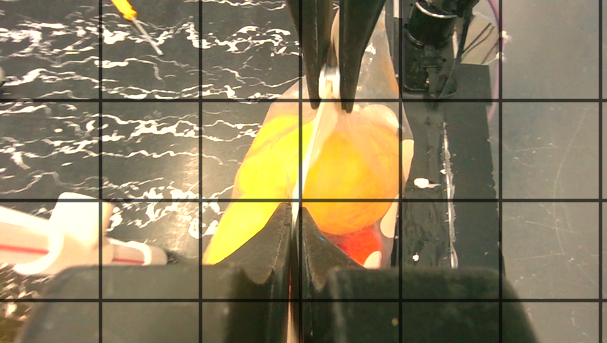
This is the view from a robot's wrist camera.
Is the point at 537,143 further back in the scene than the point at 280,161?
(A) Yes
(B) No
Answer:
A
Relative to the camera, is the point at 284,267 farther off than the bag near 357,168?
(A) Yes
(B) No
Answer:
B
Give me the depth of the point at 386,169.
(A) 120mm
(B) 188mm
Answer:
B
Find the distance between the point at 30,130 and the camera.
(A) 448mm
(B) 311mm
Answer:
A
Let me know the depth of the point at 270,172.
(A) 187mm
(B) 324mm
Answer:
A
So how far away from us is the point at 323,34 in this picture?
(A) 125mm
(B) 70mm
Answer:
A
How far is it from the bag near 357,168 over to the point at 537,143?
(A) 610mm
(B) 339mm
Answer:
B
